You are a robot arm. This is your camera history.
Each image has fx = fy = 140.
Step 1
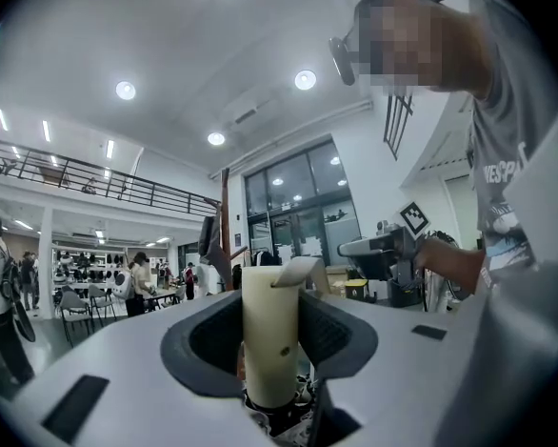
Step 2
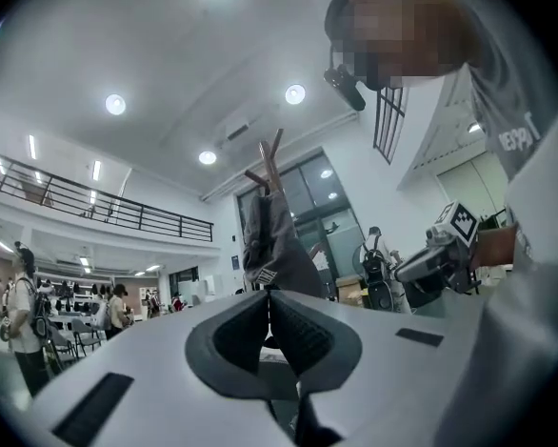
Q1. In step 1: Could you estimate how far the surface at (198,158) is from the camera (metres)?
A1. Around 5.08 metres.

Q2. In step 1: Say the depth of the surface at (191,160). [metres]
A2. Around 4.83 metres.

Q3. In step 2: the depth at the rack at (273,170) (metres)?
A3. Around 0.40 metres.

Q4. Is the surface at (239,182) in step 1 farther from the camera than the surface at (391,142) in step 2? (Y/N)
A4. Y.

